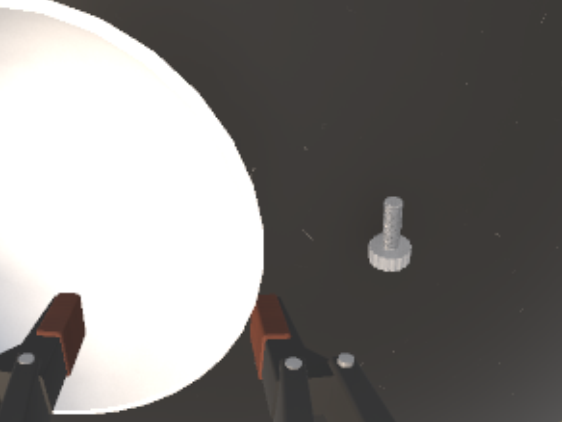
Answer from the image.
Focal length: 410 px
Give me the depth of the bowl @ <33, 195>. [mm] Format: JSON
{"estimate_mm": 135}

I'd like the distance from the camera to the spot at pixel <428, 139>. [mm] Format: JSON
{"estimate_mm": 166}

Using depth, how far is the bowl @ <33, 195> from the bolt @ <391, 245>? [mm] Format: JSON
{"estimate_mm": 147}

Check which of the spot at pixel <345, 26> and the spot at pixel <430, 185> is farther from the camera. Format: JSON
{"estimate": "spot at pixel <430, 185>"}

Compute the depth of the bolt @ <391, 245> in camera coordinates. [mm] Format: JSON
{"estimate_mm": 174}

Tell which is farther away: the spot at pixel <536, 316> or the spot at pixel <295, 226>. Format: JSON
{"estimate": "spot at pixel <536, 316>"}

Guess how far the spot at pixel <441, 135> is from the lens. [mm] Format: JSON
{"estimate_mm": 167}

Distance between the spot at pixel <536, 316> and the spot at pixel <428, 139> please
[mm] Format: JSON
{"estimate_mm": 201}

